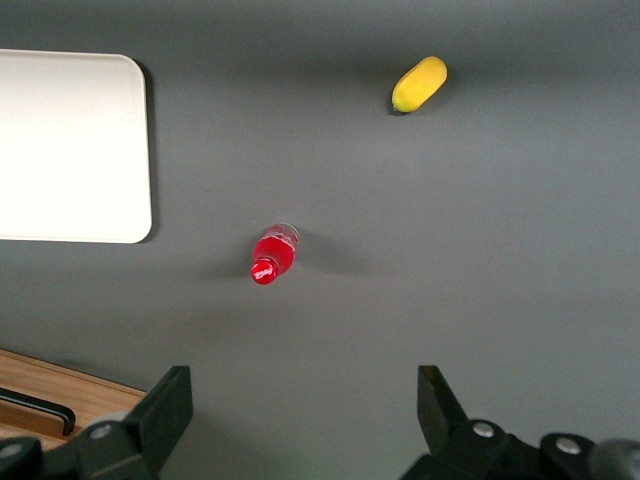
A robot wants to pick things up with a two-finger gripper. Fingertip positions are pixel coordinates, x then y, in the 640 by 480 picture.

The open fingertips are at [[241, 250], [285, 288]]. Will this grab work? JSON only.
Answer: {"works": true}

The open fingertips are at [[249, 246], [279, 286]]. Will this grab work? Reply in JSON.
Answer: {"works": true}

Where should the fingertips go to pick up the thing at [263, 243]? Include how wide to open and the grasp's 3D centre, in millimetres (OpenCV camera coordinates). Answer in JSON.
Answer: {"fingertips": [[264, 231], [280, 294]], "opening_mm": 78, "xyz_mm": [-60, 27, 451]}

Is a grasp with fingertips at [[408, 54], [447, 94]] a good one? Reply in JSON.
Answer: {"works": true}

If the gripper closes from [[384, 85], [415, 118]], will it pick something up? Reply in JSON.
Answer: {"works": true}

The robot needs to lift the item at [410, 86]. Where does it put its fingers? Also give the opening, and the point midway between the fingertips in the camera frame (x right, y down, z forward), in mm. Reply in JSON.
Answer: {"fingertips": [[400, 69], [430, 104]], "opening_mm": 64, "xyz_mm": [130, -219, 546]}

